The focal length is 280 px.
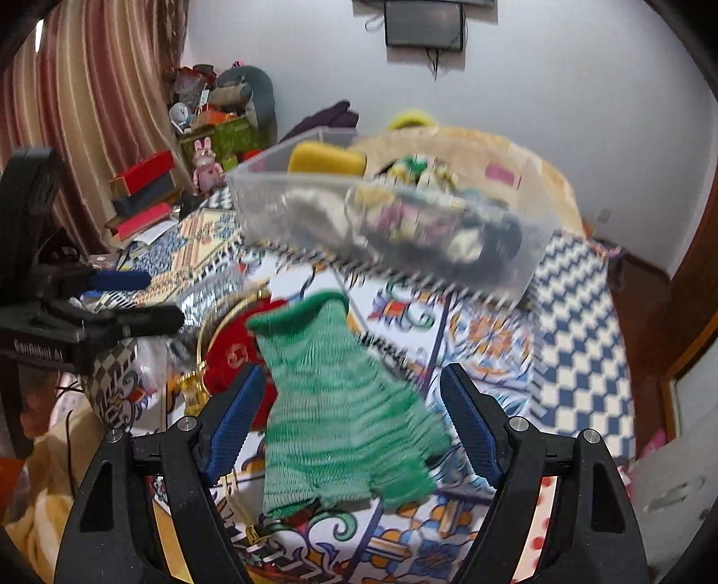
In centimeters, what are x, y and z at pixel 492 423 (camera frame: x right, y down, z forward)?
(4.3, 3.8, 6.9)

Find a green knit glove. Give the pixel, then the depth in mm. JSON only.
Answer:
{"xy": [341, 404], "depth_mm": 107}

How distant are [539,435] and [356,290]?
157mm

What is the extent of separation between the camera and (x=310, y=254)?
0.778 feet

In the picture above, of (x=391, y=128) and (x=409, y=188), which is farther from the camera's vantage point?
(x=391, y=128)

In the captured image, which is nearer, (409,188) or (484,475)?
(484,475)

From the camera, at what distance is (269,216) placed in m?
0.22

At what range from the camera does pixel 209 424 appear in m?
0.07

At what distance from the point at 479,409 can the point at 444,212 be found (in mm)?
117

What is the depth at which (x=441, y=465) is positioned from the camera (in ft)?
0.37

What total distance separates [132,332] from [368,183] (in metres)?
0.16

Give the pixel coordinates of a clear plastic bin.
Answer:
(269,198)

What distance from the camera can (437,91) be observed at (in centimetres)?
112.4

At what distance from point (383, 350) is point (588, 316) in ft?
0.57

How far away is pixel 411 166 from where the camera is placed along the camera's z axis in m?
0.20

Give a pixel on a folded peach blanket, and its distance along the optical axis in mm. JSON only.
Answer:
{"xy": [494, 148], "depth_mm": 231}

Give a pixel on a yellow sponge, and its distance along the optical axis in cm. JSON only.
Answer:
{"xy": [326, 158], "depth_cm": 20.7}

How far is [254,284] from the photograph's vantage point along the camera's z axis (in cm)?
21.7

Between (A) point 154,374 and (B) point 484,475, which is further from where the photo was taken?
(A) point 154,374

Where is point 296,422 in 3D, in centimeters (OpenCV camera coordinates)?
(-2.2, 5.0, 10.2)

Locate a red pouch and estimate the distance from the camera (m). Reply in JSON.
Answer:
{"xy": [234, 355], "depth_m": 0.140}

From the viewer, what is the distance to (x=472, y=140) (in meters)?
0.64
